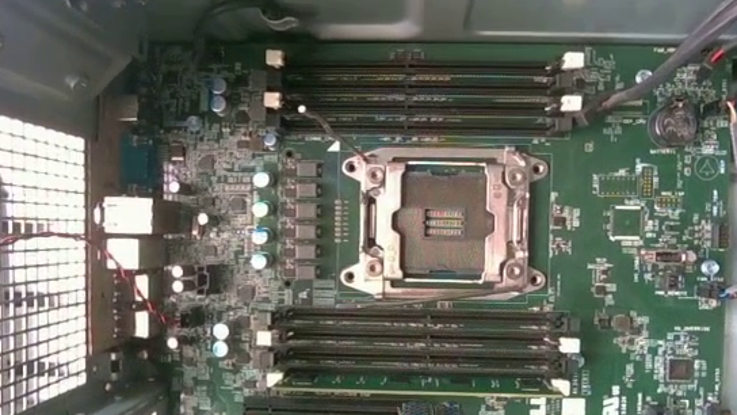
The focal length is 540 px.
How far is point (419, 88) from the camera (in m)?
0.269
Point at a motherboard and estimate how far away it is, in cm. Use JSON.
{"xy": [397, 224], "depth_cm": 27.1}
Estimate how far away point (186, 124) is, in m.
0.277
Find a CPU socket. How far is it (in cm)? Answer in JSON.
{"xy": [443, 209], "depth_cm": 27.0}
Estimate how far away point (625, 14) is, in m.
0.240
